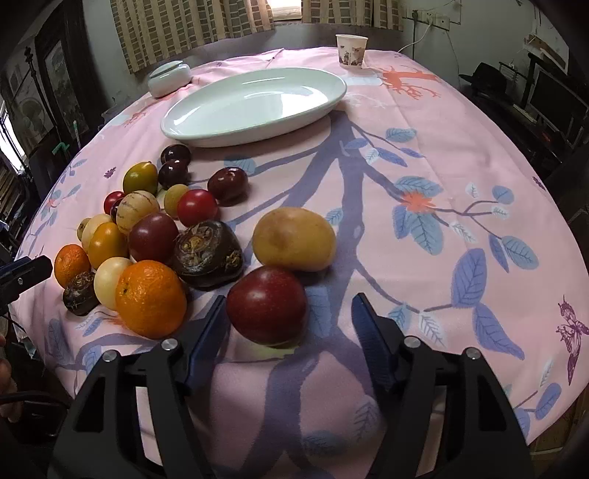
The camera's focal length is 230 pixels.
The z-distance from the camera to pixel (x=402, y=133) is 20.9cm.
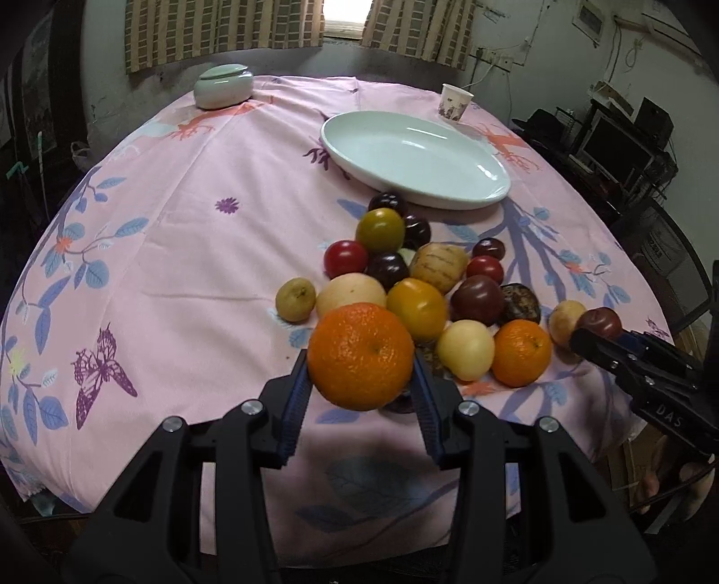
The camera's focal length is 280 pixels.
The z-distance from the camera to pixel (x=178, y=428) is 6.1cm.
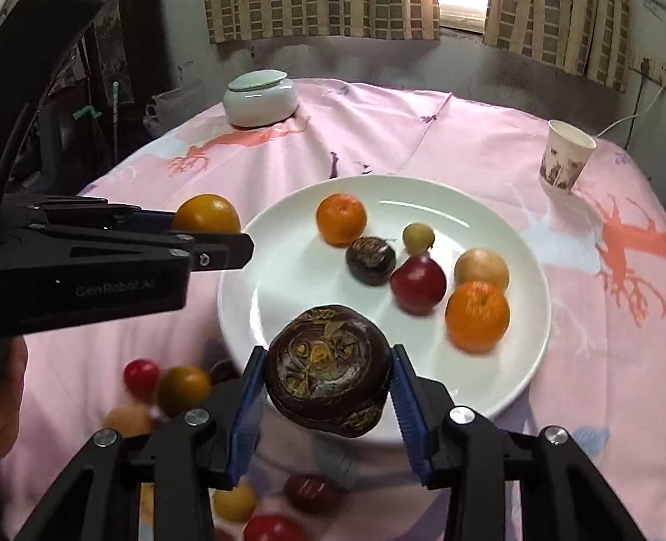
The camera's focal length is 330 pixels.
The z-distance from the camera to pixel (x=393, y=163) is 40.9cm.
